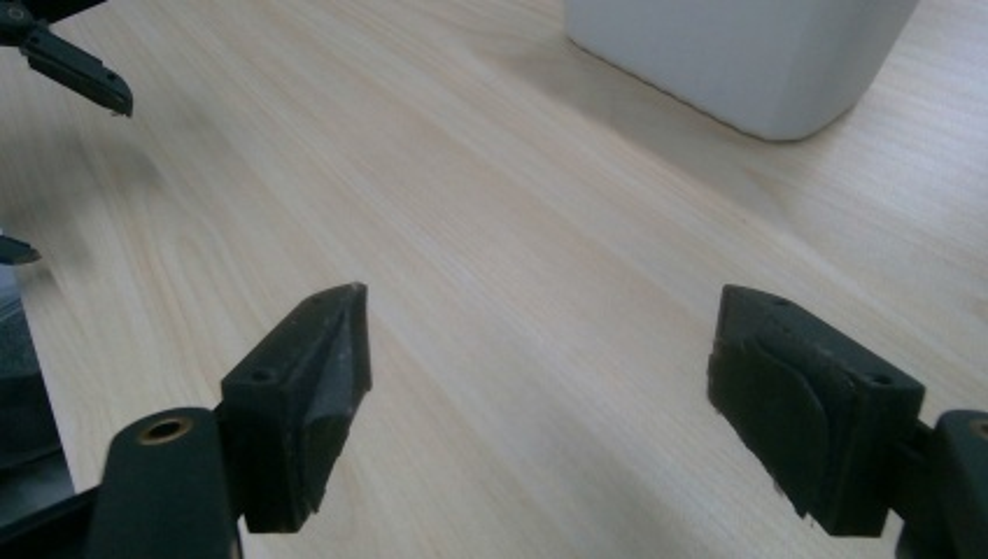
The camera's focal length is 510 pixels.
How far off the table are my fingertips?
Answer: I'd estimate 60 mm.
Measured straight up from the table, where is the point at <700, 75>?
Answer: It's 20 mm up.
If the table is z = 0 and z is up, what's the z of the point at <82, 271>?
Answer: Its height is 0 mm.
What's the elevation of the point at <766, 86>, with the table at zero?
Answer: It's 28 mm up.
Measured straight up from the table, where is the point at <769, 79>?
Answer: It's 31 mm up.
